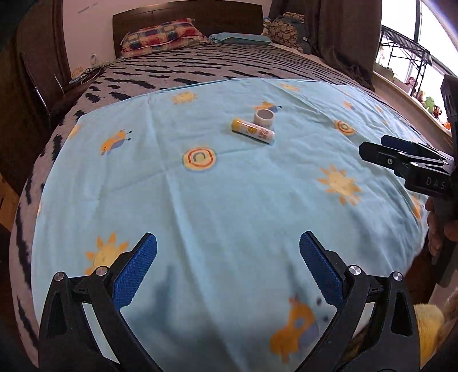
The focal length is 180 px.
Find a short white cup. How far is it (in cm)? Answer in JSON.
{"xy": [264, 117], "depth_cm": 26.8}
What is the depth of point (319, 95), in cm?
40.2
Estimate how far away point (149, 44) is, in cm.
88.6
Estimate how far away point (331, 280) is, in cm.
6.5
